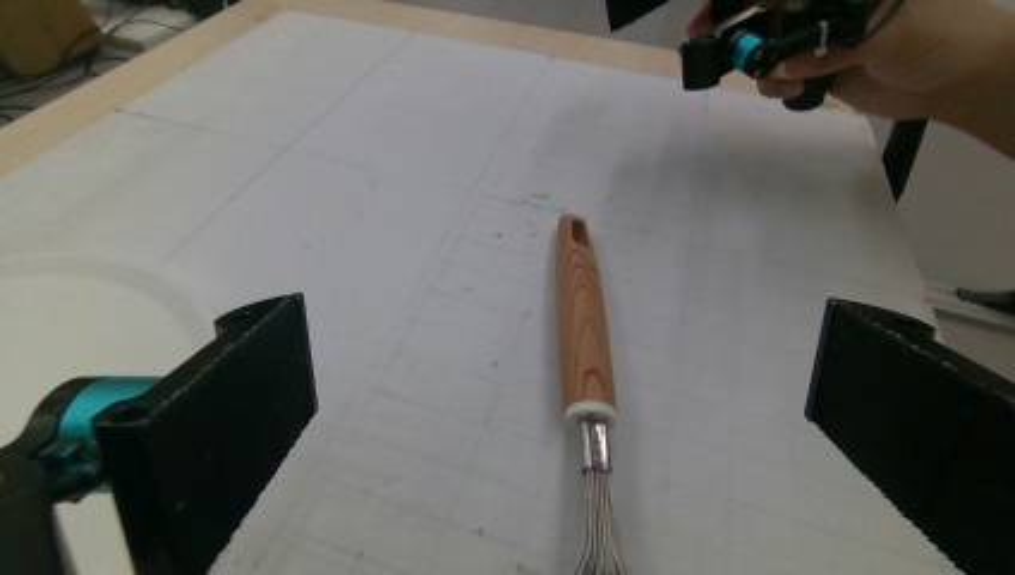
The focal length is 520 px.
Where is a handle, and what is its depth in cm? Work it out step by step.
Pixel: (587, 365)
Endpoints: (558, 322), (603, 318)
Span in pixels = sqrt((603 - 558)^2 + (322 - 318)^2) = 45 px
Actual span ≈ 1.9 cm
Depth = focal length * actual span / span in pixels = 520 * 1.9 / 45 = 22.0 cm
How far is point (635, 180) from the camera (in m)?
0.323
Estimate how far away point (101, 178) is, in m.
0.298
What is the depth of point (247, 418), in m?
0.073
